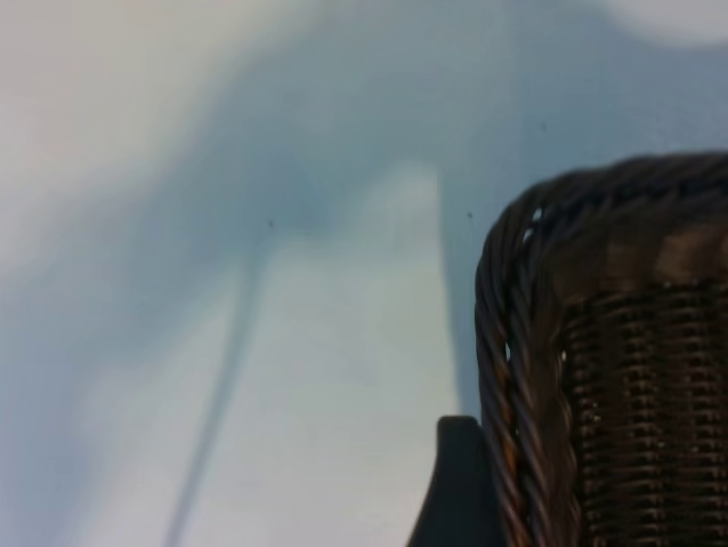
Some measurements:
1. What's the depth to point (66,127)? Measure in centimetres.
The camera's distance to point (66,127) comes out to 30.1 centimeters.
2. how far away is point (111,112) from the camera in this shot
Measure in centimetres.
Point (111,112) appears at a camera distance of 29.8 centimeters.
3. How far away does point (7,378) sit from the point where this was shot? Measure in centimetres.
Point (7,378) is at a depth of 30.3 centimeters.
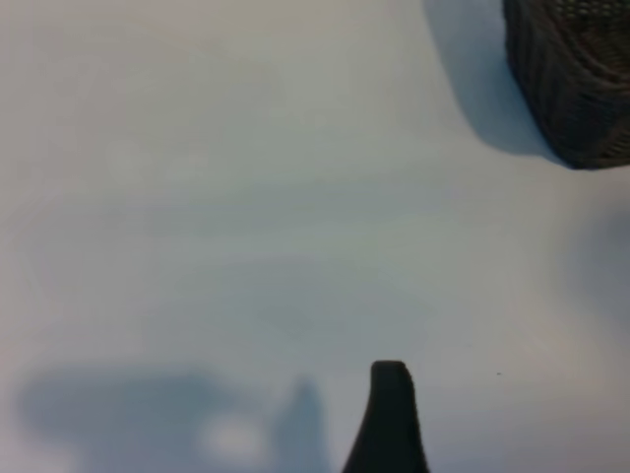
4. What's the depth to point (399,173)? Measure in centimetres.
The camera's distance to point (399,173) comes out to 27.2 centimeters.
5. how far away is point (104,128) from the camera in this shot
Measure in centimetres.
Point (104,128) appears at a camera distance of 28.8 centimeters.
6. How far away does point (383,266) sit from the point where this was shot? Measure in centimetres.
Point (383,266) is at a depth of 24.1 centimeters.
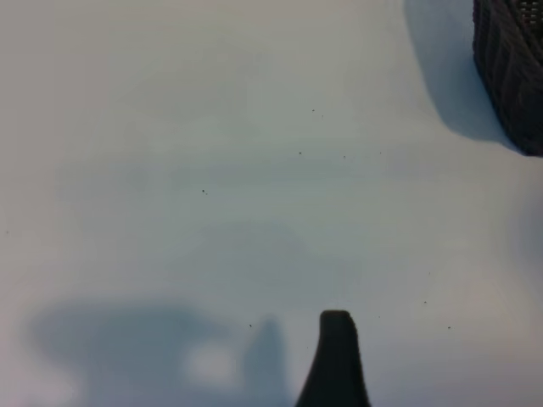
7. What's the depth to point (279,262)? Measure in centimetres.
The camera's distance to point (279,262) comes out to 22.9 centimeters.
8. how far away is point (80,376) from the camera in this shot
Measure in centimetres.
Point (80,376) appears at a camera distance of 19.9 centimeters.
9. How far away does point (385,232) sit from the point where this was shot? Measure in centimetres.
Point (385,232) is at a depth of 23.9 centimeters.
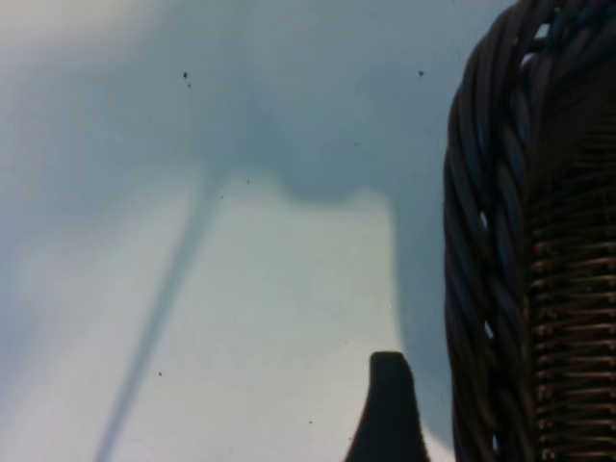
10. What's the depth to point (95,85)? Measure in centimetres.
The camera's distance to point (95,85) comes out to 23.3 centimeters.
11. how far away is point (262,46) from the camera in this shot
Measure in centimetres.
Point (262,46) appears at a camera distance of 22.2 centimeters.
12. How far away does point (50,30) sit from the point where this was shot? Measure in centimetres.
Point (50,30) is at a depth of 23.4 centimeters.
